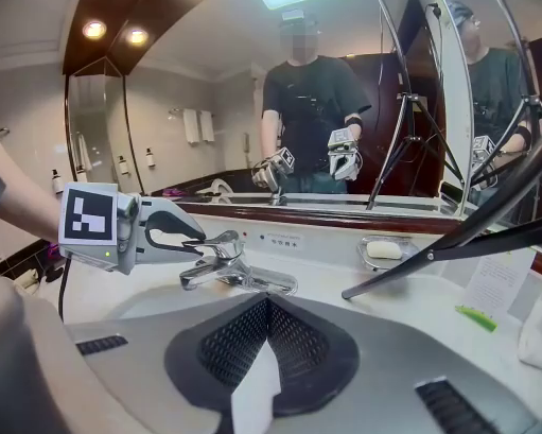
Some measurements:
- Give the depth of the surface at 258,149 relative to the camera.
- Approximately 182.9 cm
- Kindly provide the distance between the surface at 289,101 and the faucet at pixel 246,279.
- Approximately 88.2 cm
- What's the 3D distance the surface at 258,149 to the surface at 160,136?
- Approximately 107.7 cm
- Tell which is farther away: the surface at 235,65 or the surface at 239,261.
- The surface at 235,65
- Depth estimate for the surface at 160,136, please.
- Approximately 124.1 cm
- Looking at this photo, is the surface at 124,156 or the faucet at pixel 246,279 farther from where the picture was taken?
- The surface at 124,156
